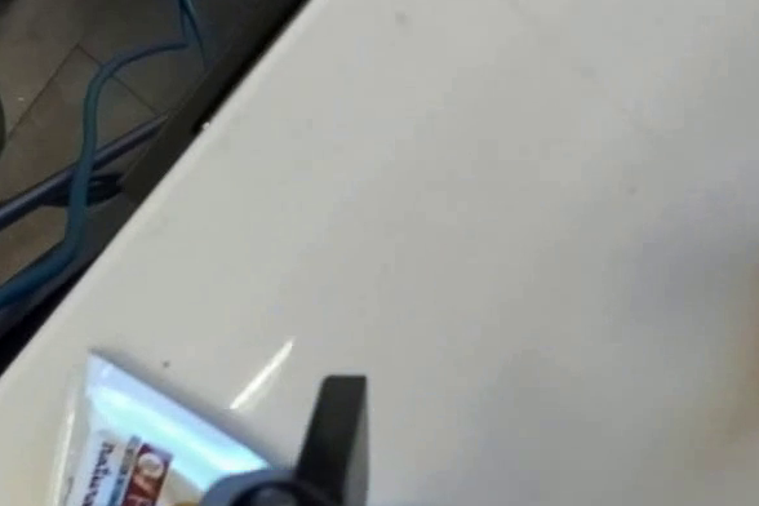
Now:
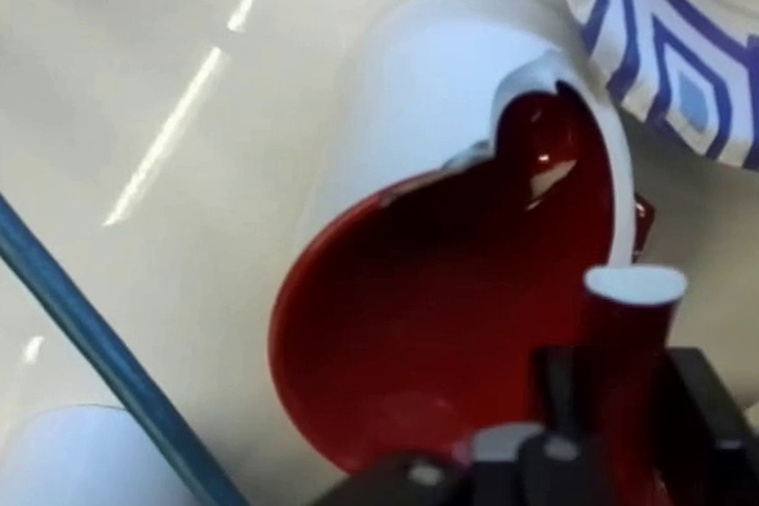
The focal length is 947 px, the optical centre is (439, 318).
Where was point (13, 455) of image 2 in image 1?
out of view
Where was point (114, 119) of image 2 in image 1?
out of view
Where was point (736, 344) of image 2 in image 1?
out of view
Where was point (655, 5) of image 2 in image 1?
out of view
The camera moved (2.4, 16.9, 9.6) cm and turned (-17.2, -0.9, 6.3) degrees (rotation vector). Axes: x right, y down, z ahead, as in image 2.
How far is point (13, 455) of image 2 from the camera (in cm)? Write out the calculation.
In image 1: out of view, so can't triangulate
Depth by eye ≈ 32.6 cm
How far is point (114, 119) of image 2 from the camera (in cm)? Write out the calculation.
In image 1: out of view, so can't triangulate
Depth by eye ≈ 26.7 cm
